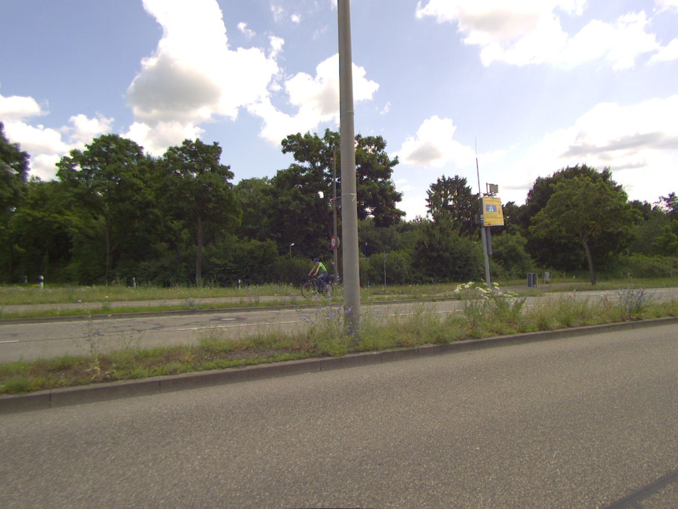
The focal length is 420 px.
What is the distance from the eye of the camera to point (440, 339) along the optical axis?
266 inches

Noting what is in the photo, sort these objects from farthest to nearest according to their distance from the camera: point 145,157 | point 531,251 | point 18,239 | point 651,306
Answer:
point 18,239 > point 531,251 > point 145,157 > point 651,306

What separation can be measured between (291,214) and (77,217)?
2775 cm

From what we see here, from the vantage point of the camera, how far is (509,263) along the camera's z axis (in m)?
41.2

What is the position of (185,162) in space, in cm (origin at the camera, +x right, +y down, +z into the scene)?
(-1204, -696, 3276)

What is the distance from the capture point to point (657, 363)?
6.06m

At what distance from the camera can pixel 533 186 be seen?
48.4 m

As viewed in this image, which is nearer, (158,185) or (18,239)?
(158,185)

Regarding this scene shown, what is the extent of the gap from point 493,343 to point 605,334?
291cm

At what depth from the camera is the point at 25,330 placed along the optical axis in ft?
29.8

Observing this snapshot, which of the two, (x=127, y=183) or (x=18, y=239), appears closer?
(x=127, y=183)

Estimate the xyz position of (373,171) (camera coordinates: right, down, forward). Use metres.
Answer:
(2.52, -5.77, 30.25)

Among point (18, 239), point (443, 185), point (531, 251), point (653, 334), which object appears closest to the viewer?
point (653, 334)

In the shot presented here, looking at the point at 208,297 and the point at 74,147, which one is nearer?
the point at 208,297

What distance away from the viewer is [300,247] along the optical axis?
4633 centimetres

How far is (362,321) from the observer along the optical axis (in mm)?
7230

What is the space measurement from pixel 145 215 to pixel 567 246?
4191cm

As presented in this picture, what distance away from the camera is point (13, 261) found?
55.1 m

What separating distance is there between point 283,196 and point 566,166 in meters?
34.7

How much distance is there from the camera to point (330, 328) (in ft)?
20.3

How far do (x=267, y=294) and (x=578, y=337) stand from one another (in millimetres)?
12787

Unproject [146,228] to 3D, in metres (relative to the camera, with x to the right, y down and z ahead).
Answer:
(-18.34, -2.32, 39.64)

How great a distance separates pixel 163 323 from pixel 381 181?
79.3 ft
